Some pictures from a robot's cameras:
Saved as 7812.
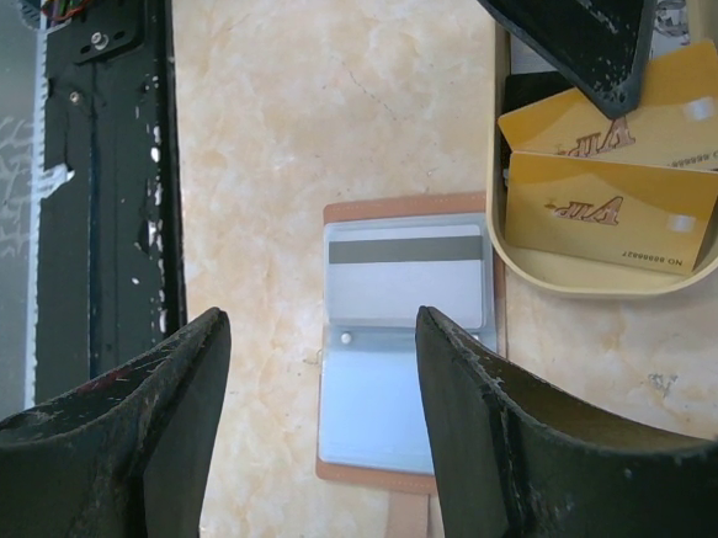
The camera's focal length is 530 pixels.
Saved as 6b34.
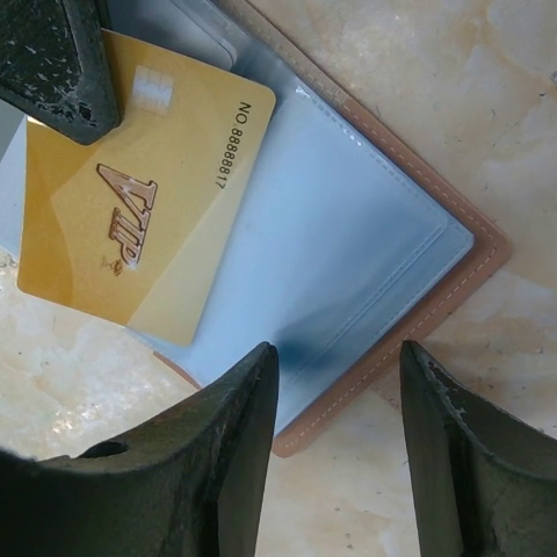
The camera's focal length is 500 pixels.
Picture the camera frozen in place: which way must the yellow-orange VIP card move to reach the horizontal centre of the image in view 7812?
left
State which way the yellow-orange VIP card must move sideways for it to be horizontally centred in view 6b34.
right
